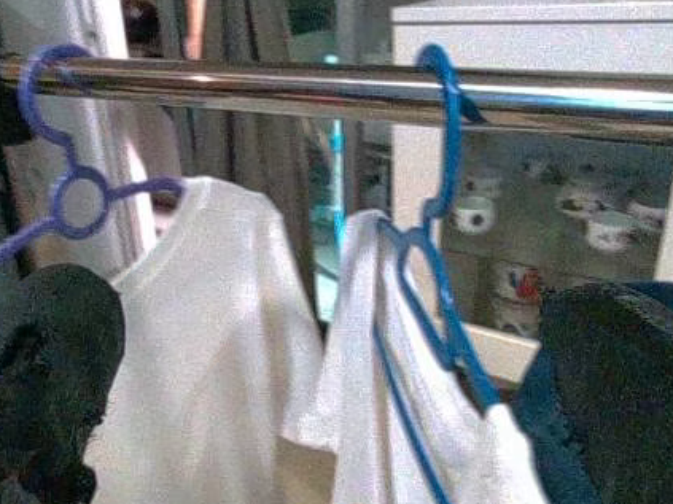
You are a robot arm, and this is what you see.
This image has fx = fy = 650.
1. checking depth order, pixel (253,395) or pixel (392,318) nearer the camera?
pixel (392,318)
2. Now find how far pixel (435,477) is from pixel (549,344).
approximately 173 millimeters
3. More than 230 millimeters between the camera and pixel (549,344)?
no
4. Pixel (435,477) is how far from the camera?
approximately 265 millimeters
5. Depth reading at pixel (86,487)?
approximately 76 millimeters
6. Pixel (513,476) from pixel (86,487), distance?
approximately 140 millimeters
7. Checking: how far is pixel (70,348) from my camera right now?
approximately 81 millimeters
